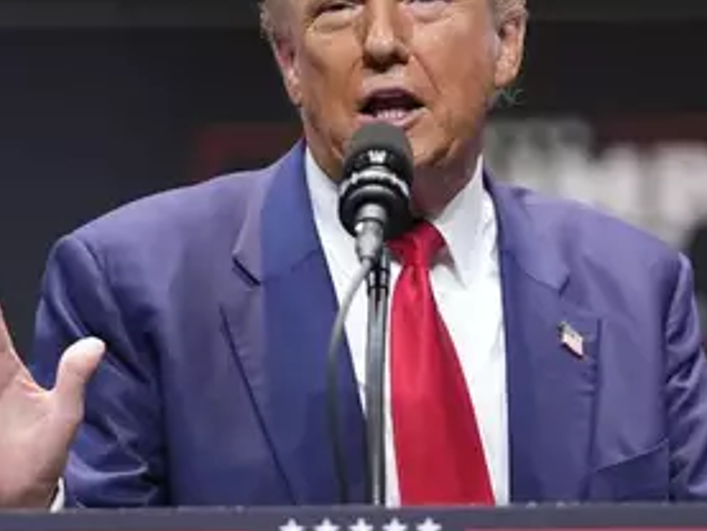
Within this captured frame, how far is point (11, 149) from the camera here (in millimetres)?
8504

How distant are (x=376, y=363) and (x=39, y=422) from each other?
0.28 m

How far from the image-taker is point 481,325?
520 centimetres

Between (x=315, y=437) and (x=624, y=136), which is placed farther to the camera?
(x=624, y=136)

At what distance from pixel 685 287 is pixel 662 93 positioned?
300cm

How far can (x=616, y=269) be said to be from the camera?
17.5 feet

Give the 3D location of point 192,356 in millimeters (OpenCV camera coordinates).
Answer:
(-136, 76, 5058)

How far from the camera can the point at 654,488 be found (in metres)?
5.08

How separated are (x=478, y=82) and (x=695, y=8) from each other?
3.26m

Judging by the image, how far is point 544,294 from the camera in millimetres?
5199

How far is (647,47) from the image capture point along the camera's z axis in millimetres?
8443

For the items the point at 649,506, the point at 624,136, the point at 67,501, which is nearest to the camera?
the point at 649,506

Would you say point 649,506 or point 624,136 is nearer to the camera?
point 649,506

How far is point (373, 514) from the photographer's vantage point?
380cm

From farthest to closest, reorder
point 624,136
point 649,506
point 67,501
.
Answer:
point 624,136 > point 67,501 > point 649,506

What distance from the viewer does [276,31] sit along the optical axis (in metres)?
5.35

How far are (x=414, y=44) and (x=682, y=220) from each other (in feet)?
10.4

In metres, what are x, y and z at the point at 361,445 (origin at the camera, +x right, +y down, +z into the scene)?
(0.01, 0.15, 4.89)

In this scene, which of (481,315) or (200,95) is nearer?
(481,315)

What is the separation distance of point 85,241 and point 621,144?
3.15 metres

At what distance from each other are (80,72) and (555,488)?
11.7 feet

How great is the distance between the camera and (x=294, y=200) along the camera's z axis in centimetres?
530

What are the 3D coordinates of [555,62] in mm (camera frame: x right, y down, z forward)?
(284, -286, 8450)
